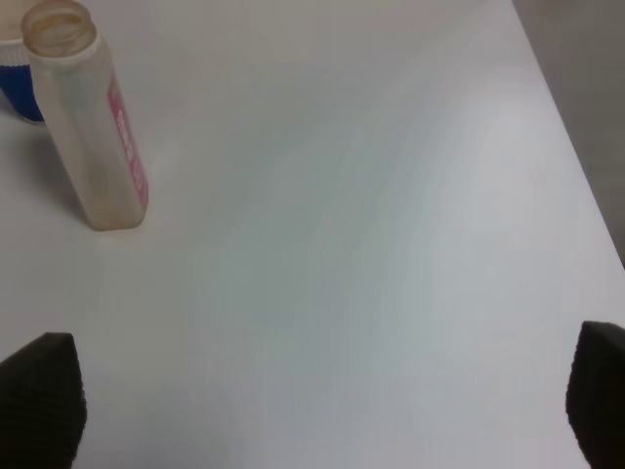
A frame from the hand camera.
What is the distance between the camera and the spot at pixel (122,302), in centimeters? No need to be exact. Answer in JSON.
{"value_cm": 38}
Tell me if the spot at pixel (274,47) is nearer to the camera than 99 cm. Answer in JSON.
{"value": true}
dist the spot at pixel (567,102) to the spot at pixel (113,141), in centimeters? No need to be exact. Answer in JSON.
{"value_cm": 75}
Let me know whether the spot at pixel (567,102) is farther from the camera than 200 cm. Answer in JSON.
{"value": false}
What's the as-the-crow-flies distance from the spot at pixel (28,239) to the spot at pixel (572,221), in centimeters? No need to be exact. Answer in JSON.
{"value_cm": 39}
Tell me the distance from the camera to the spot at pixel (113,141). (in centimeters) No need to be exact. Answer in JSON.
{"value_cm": 36}
